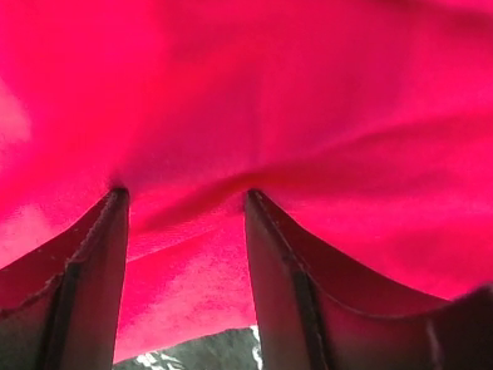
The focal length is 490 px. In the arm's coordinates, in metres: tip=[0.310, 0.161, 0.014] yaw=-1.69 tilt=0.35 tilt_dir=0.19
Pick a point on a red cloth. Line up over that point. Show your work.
Red cloth: at (334, 20)
Going straight down, the gripper lands at: (185, 198)
Offset right in the image ≈ 0.038 m
Offset up in the image ≈ 0.056 m
Image right, in the arm's axes = (cos(yaw), sin(yaw)) = (cos(-1.69), sin(-1.69)) = (-0.119, -0.993)
Image up, in the arm's axes = (-sin(yaw), cos(yaw)) = (0.993, -0.119)
Move = offset right * image right + offset up * image up = 0.038 * (-0.119, -0.993) + 0.056 * (0.993, -0.119) = (0.051, -0.044) m
New position = tip + move = (0.310, 0.161) + (0.051, -0.044) = (0.361, 0.117) m
Distance to move = sqrt(0.051^2 + (-0.044)^2) = 0.067 m
Lined up already (within 0.02 m)? 0.067 >= 0.02, so no
